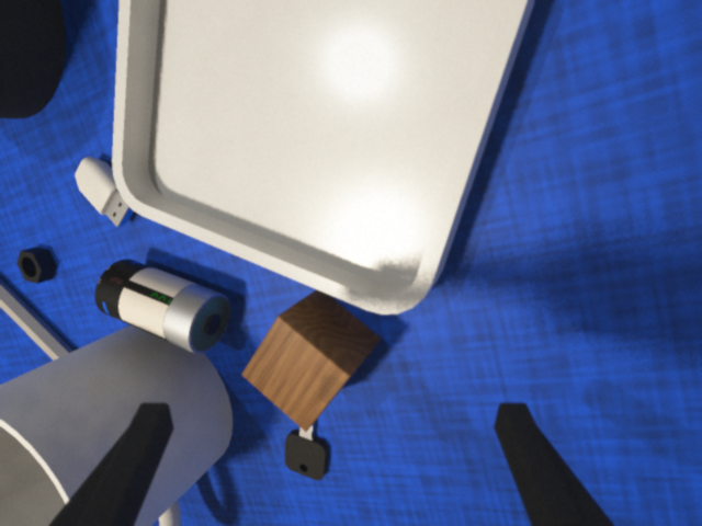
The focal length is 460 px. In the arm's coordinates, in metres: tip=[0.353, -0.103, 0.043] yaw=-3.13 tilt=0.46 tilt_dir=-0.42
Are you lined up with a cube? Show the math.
Cube: at (309, 356)
Going straight down, the gripper lands at: (407, 320)
Offset right in the picture: about -0.024 m
Offset up in the picture: about -0.005 m
Picture right, in the arm's axes = (cos(yaw), sin(yaw)) = (cos(-3.13), sin(-3.13)) = (-1.000, -0.012)
Picture up, in the arm's axes = (-sin(yaw), cos(yaw)) = (0.012, -1.000)
Move = offset right * picture right + offset up * picture up = -0.024 * (-1.000, -0.012) + (-0.005) * (0.012, -1.000) = (0.024, 0.005) m
Goal = tip + move = (0.353, -0.103) + (0.024, 0.005) = (0.377, -0.098) m
Length of the move = sqrt(0.024^2 + 0.005^2) = 0.025 m
Lined up (within 0.02 m)? 0.025 >= 0.02, so no
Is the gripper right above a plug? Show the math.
Plug: at (102, 190)
Going straight down, the gripper lands at: (407, 320)
Offset right in the picture: about -0.135 m
Offset up in the picture: about 0.040 m
Picture right, in the arm's axes = (cos(yaw), sin(yaw)) = (cos(-3.13), sin(-3.13)) = (-1.000, -0.012)
Picture up, in the arm's axes = (-sin(yaw), cos(yaw)) = (0.012, -1.000)
Move = offset right * picture right + offset up * picture up = -0.135 * (-1.000, -0.012) + 0.040 * (0.012, -1.000) = (0.135, -0.038) m
Goal = tip + move = (0.353, -0.103) + (0.135, -0.038) = (0.488, -0.141) m
Length of the move = sqrt(0.135^2 + (-0.038)^2) = 0.140 m
Lined up (within 0.02 m)? 0.140 >= 0.02, so no
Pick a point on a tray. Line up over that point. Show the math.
Tray: at (313, 130)
Going straight down, the gripper lands at: (407, 320)
Offset right in the picture: about -0.037 m
Offset up in the picture: about 0.065 m
Picture right, in the arm's axes = (cos(yaw), sin(yaw)) = (cos(-3.13), sin(-3.13)) = (-1.000, -0.012)
Picture up, in the arm's axes = (-sin(yaw), cos(yaw)) = (0.012, -1.000)
Move = offset right * picture right + offset up * picture up = -0.037 * (-1.000, -0.012) + 0.065 * (0.012, -1.000) = (0.038, -0.065) m
Goal = tip + move = (0.353, -0.103) + (0.038, -0.065) = (0.391, -0.168) m
Length of the move = sqrt(0.038^2 + (-0.065)^2) = 0.075 m
Lined up before the move (within 0.02 m)? 0.075 >= 0.02, so no
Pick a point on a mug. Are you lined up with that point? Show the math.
Mug: at (95, 412)
Going straight down, the gripper lands at: (407, 320)
Offset right in the picture: about -0.098 m
Offset up in the picture: about -0.032 m
Picture right, in the arm's axes = (cos(yaw), sin(yaw)) = (cos(-3.13), sin(-3.13)) = (-1.000, -0.012)
Picture up, in the arm's axes = (-sin(yaw), cos(yaw)) = (0.012, -1.000)
Move = offset right * picture right + offset up * picture up = -0.098 * (-1.000, -0.012) + (-0.032) * (0.012, -1.000) = (0.098, 0.033) m
Goal = tip + move = (0.353, -0.103) + (0.098, 0.033) = (0.451, -0.070) m
Length of the move = sqrt(0.098^2 + 0.033^2) = 0.103 m
Lined up (within 0.02 m)? 0.103 >= 0.02, so no
